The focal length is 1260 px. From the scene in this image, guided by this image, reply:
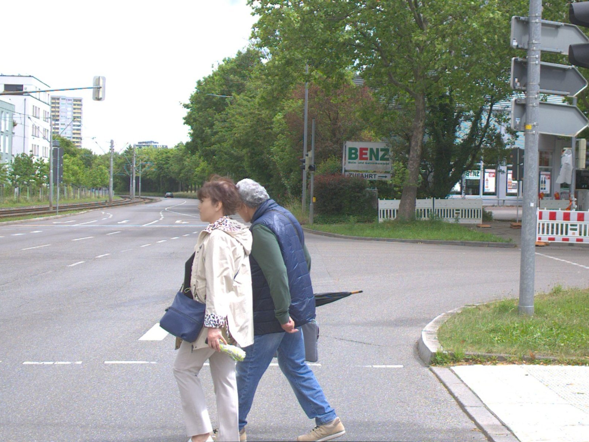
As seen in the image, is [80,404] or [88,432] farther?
[80,404]

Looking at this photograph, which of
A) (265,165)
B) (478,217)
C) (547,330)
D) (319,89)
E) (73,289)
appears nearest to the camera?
(547,330)

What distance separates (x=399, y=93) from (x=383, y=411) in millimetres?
37435

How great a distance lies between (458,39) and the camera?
40.0m

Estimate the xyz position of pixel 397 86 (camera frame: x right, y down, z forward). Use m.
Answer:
(4.17, -5.40, 50.76)

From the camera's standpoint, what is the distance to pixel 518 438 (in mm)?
7758

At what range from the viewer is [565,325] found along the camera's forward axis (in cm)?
1317

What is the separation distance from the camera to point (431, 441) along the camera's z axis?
7950 millimetres

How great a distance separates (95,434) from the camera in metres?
8.09

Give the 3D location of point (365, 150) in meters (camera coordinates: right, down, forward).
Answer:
(3.10, -3.08, 55.22)

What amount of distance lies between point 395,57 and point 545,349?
35240 millimetres

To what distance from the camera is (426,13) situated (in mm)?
46555

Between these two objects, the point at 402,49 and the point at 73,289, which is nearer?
the point at 73,289

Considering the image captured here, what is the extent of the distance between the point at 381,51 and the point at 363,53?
870cm

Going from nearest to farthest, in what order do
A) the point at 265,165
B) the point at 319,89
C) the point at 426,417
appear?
the point at 426,417, the point at 319,89, the point at 265,165

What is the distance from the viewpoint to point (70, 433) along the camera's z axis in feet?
26.3

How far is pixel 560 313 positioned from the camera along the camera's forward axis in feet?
48.4

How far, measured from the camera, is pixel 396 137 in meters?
53.0

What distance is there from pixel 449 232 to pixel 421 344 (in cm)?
2976

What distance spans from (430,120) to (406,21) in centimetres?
504

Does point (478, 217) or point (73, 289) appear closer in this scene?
point (73, 289)

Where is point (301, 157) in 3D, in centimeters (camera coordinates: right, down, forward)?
(34, -298, 5903)

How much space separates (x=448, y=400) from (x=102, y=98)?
4501 cm
